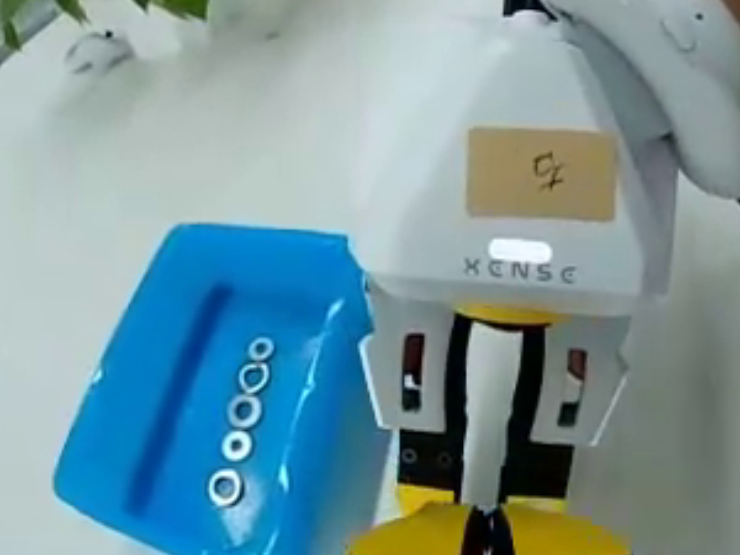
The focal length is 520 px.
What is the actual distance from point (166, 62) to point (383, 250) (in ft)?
1.954

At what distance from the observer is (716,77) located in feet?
0.230

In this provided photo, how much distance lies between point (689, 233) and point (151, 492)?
0.357 m

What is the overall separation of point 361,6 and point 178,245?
0.437 m

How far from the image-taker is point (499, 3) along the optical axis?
1.780 ft

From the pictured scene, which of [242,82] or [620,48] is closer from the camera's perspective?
[620,48]

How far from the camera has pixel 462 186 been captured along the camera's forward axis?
0.087 m

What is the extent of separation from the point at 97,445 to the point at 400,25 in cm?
49.4

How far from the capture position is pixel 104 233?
1.253 feet

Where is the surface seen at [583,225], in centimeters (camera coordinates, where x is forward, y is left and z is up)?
(8.1, -3.5, 0.9)

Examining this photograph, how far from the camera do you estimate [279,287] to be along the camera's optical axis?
298 mm

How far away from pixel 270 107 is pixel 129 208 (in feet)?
0.505

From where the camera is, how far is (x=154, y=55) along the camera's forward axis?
580 mm

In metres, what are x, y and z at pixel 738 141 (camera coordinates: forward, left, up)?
(0.074, -0.064, 0.025)

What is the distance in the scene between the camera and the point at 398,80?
0.100 metres

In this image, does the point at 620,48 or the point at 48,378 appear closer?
the point at 620,48

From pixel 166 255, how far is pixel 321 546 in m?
0.171

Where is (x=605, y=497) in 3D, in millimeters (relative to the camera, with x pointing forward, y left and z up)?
(206, -104, -103)

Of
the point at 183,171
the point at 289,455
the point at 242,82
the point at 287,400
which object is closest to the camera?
the point at 289,455

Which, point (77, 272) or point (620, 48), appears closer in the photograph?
point (620, 48)

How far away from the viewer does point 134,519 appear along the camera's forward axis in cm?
21.9

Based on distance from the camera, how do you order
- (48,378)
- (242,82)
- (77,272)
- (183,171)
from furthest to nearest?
(242,82), (183,171), (77,272), (48,378)

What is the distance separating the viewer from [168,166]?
42.1cm
